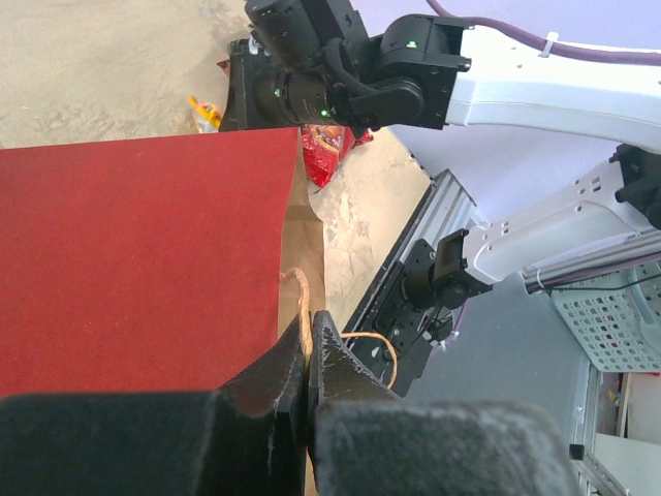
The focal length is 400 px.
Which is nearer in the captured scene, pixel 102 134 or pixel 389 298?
pixel 102 134

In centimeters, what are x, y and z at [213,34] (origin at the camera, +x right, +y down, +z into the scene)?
(-17.7, -31.3, 57.5)

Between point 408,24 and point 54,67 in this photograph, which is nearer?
point 408,24

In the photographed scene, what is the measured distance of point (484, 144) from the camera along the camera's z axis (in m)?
0.737

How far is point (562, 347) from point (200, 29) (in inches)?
35.51

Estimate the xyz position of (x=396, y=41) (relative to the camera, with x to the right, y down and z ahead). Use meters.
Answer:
(0.046, -0.160, 0.305)

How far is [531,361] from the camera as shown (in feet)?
2.537

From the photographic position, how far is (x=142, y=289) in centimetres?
21.2

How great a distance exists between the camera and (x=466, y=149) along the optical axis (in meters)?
0.760

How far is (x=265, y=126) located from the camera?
408 mm

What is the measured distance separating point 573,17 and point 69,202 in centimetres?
64.9

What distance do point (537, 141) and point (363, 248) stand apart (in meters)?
0.364

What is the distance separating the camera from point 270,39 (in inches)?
11.95

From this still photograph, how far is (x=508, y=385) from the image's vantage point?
0.711m

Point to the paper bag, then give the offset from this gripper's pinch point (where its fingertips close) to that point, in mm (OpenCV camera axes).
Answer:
(134, 258), offset (-104, -21, 74)

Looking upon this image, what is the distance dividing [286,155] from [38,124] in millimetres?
320

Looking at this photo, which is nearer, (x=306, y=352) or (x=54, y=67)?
(x=306, y=352)

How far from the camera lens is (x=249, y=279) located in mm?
203
